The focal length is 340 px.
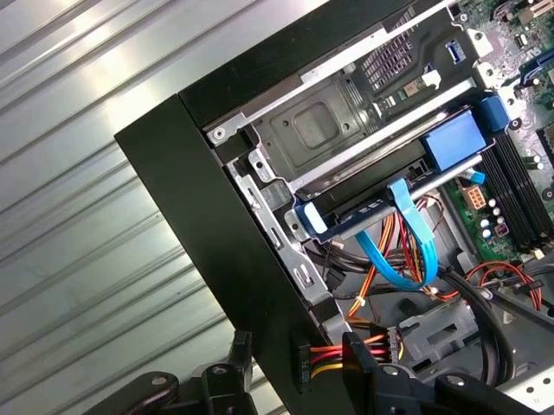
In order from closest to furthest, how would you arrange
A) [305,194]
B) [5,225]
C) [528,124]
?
[305,194] → [528,124] → [5,225]

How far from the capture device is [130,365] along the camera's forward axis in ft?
1.174

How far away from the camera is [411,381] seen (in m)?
0.104

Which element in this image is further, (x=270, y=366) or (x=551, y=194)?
(x=551, y=194)

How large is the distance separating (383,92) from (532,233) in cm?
20.0

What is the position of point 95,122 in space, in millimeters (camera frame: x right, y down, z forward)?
(-178, -88, 333)

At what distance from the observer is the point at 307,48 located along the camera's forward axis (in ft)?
0.504

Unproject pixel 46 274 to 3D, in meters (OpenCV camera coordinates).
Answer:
(-0.236, 0.064, 0.347)

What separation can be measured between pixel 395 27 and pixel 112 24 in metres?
0.280

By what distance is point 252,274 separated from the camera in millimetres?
166

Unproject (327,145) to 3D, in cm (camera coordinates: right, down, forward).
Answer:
(4.9, -6.4, 33.1)

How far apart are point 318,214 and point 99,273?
0.892 ft

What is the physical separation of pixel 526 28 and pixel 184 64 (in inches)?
12.45

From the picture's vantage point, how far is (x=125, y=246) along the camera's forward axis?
345 millimetres

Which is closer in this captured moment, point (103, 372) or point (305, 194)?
point (305, 194)

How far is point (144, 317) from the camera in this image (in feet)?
1.157

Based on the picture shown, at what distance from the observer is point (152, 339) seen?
0.355m

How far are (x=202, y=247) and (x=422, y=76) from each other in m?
0.177

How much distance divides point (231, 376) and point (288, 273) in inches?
2.91

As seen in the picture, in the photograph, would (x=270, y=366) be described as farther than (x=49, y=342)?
No

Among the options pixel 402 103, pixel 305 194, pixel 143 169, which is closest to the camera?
pixel 143 169

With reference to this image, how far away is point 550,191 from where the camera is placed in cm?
32.4

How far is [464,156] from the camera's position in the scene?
178 millimetres
